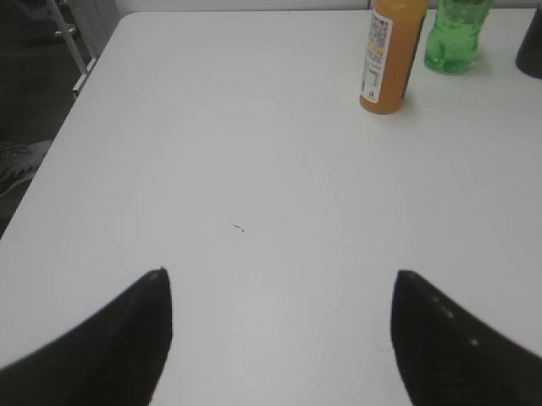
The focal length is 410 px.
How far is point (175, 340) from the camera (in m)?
0.297
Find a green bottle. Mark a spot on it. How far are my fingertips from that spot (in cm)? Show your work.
Where the fingertips would meet: at (281, 303), depth ≈ 12.0 cm
Green bottle: at (452, 40), depth ≈ 46.0 cm
Ahead = object depth - fingertip depth = 46.0 - 12.0 = 34.0 cm
Right of the fingertips ≈ 19.4 cm
Down from the fingertips ≈ -19.8 cm
Total distance = sqrt(ahead^2 + right^2 + down^2) = sqrt(34.0^2 + 19.4^2 + (-19.8)^2) = 43.9 cm
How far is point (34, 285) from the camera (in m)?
0.329
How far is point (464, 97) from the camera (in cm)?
46.3
